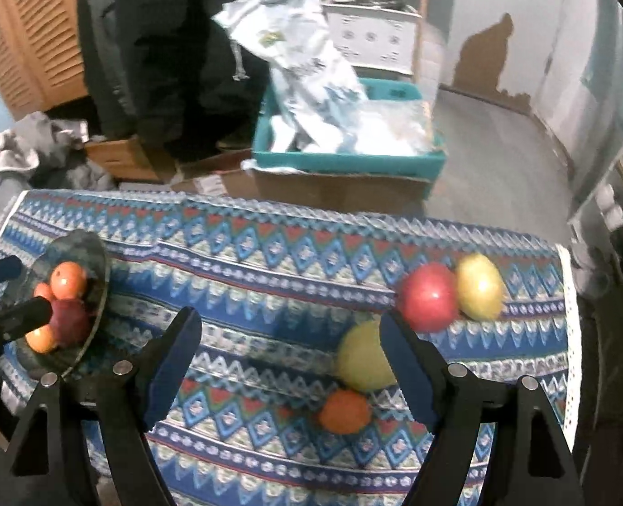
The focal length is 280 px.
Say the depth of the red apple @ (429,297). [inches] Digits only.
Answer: 9.6
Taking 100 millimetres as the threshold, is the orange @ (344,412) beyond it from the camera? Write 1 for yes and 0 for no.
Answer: 1
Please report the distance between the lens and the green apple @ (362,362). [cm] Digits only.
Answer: 23.0
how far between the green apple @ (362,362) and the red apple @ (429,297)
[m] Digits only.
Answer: 0.085
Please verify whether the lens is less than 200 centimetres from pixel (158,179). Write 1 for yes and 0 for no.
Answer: 1
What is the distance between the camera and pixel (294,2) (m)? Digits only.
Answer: 0.365
